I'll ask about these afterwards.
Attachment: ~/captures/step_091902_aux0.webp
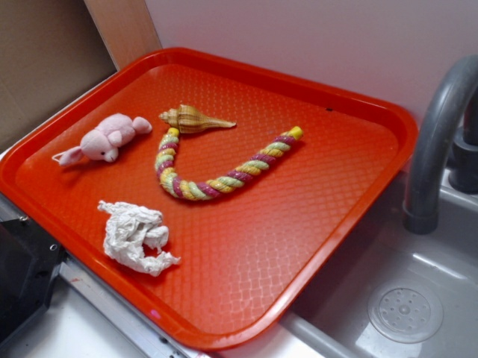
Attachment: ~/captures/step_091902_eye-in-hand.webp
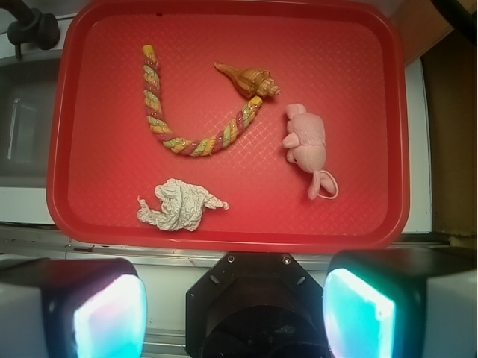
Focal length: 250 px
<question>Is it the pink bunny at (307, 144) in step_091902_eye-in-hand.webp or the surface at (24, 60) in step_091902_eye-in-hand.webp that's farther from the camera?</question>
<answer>The surface at (24, 60) in step_091902_eye-in-hand.webp</answer>
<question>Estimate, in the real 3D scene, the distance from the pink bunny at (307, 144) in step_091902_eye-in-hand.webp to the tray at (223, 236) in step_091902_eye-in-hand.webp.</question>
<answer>Around 133 mm</answer>
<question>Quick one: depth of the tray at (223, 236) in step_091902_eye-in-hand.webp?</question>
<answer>Around 273 mm</answer>
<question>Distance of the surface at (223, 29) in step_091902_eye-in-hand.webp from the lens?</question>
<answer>Around 295 mm</answer>
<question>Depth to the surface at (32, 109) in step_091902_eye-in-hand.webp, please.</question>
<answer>Around 304 mm</answer>
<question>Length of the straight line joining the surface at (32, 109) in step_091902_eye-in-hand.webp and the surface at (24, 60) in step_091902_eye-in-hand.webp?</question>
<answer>Around 76 mm</answer>
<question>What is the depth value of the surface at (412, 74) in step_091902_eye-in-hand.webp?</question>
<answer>Around 294 mm</answer>
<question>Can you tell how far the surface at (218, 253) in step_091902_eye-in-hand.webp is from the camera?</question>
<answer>Around 280 mm</answer>
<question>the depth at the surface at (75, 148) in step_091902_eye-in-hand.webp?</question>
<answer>Around 290 mm</answer>
